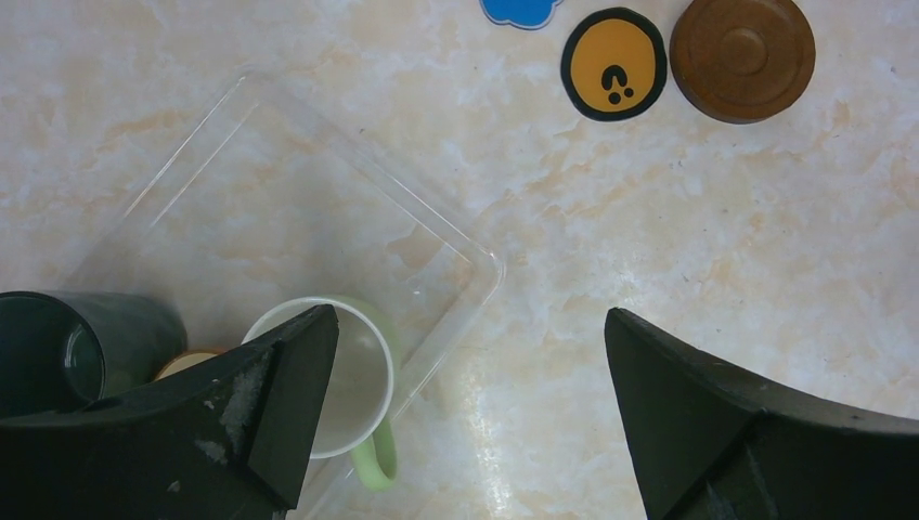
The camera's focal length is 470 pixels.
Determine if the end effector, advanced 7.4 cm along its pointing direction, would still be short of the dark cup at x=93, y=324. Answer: No
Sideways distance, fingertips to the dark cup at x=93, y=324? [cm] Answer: left by 20.1
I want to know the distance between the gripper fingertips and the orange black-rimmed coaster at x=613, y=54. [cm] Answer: 29.9
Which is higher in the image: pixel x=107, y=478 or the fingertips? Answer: The fingertips
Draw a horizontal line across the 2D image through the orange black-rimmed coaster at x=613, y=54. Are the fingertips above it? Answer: No
